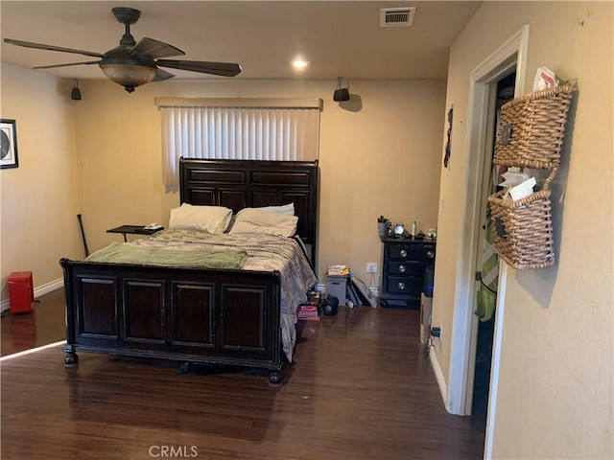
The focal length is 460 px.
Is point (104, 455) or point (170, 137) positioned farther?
point (170, 137)

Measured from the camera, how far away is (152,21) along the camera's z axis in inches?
113

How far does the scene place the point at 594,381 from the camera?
1137 millimetres

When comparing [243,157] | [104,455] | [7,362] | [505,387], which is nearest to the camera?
[505,387]

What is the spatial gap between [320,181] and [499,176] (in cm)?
337

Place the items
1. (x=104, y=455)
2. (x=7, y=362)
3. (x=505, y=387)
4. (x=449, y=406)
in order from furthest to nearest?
(x=7, y=362), (x=449, y=406), (x=104, y=455), (x=505, y=387)

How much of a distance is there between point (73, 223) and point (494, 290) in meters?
4.82

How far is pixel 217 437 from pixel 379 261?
305 cm

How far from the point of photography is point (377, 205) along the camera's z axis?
16.8 feet

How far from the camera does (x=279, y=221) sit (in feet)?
15.5

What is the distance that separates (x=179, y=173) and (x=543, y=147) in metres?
4.39

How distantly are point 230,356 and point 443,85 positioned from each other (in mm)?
3501

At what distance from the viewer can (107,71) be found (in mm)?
2586

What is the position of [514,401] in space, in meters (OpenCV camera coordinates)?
(0.76, 0.63, 1.68)

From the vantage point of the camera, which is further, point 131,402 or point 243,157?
point 243,157

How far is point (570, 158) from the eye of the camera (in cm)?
132

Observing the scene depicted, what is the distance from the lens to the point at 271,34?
3109 millimetres

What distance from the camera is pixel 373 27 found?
9.53ft

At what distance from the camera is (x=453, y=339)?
2836 mm

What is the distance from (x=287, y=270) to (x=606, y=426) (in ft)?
8.75

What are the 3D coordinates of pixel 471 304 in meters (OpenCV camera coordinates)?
(0.98, 0.45, 2.73)

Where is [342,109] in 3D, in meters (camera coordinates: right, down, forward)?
(0.38, -1.32, 4.99)

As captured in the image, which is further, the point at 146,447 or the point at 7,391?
the point at 7,391
